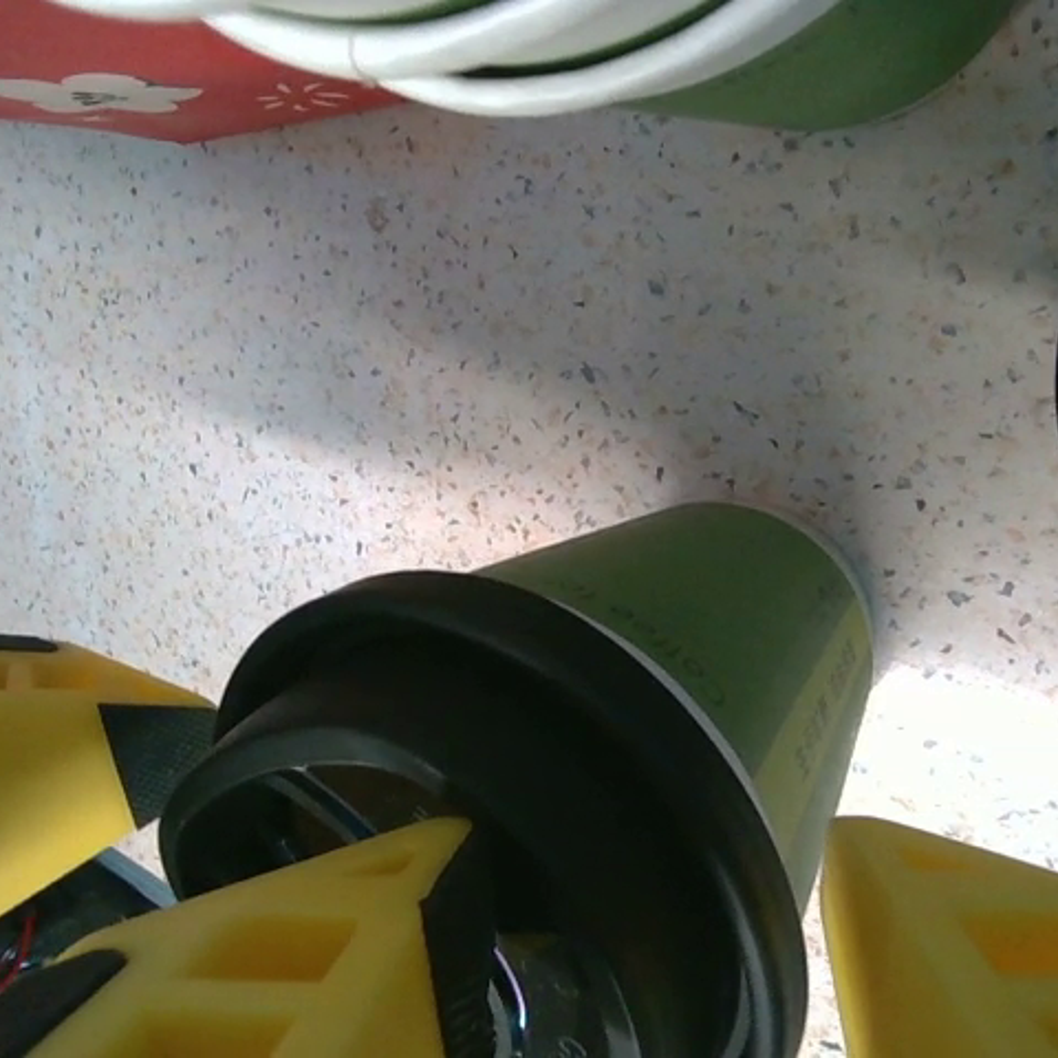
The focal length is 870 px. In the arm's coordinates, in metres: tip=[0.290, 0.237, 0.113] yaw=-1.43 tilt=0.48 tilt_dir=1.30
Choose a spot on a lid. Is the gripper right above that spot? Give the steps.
Lid: pixel (574, 748)
Where the gripper would land: (655, 858)
Offset right in the picture ≈ -0.008 m
Offset up in the picture ≈ 0.012 m
Picture right, in the arm's axes = (cos(yaw), sin(yaw)) = (cos(-1.43), sin(-1.43)) = (0.140, -0.990)
Picture up, in the arm's axes = (-sin(yaw), cos(yaw)) = (0.990, 0.140)
Move = offset right * picture right + offset up * picture up = -0.008 * (0.140, -0.990) + 0.012 * (0.990, 0.140) = (0.011, 0.010) m
Target = tip + move = (0.290, 0.237) + (0.011, 0.010) = (0.301, 0.247) m
Distance to move = sqrt(0.011^2 + 0.010^2) = 0.015 m
Lined up (within 0.02 m)? 0.015 < 0.02, so yes
